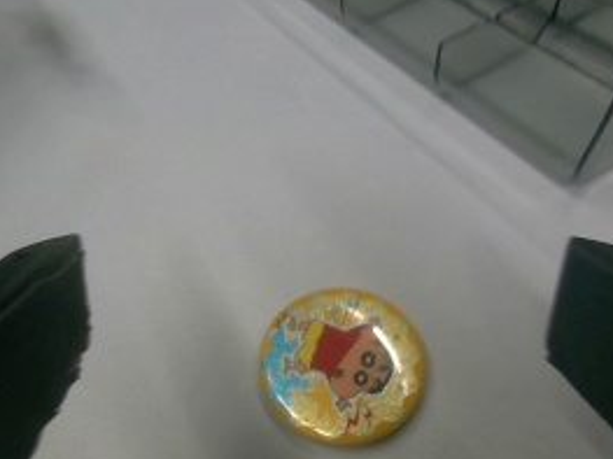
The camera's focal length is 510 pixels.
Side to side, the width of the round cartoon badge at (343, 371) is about 4 cm.
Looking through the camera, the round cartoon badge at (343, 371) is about 13 cm away.
